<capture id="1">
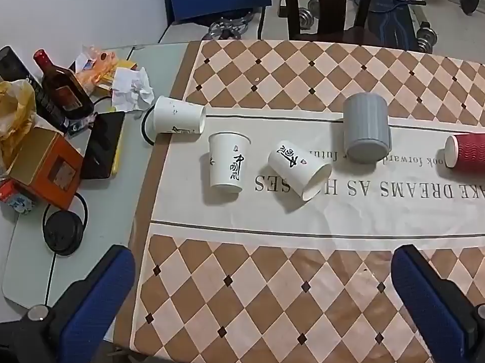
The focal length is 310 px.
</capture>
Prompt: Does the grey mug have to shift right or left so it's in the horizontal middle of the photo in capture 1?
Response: left

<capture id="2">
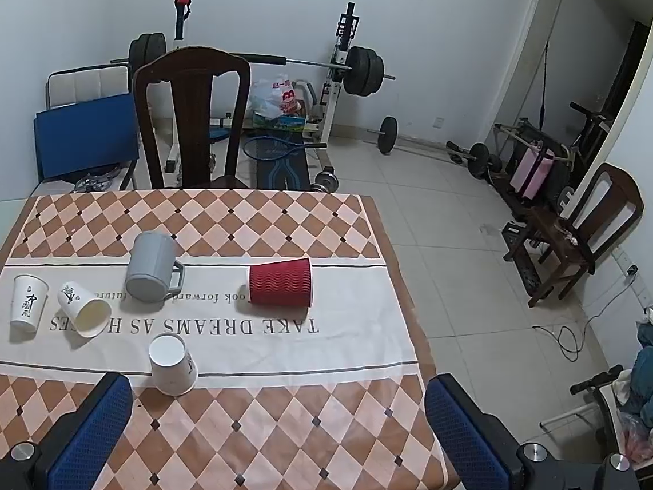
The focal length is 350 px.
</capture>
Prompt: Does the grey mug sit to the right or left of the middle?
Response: left

